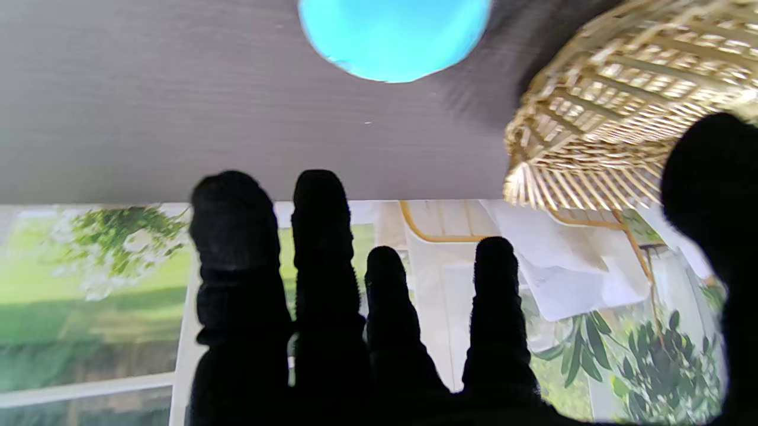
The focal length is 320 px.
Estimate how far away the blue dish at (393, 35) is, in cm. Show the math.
Physical span: about 9.0 cm
Edges: (309, 41), (478, 41)
Apparent span = 478 - 309 = 169 px
Depth = focal length * physical span / apparent span = 320 * 9.0 / 169 = 17.0 cm
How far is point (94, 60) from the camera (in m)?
0.18
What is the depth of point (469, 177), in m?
0.44
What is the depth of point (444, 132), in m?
0.30
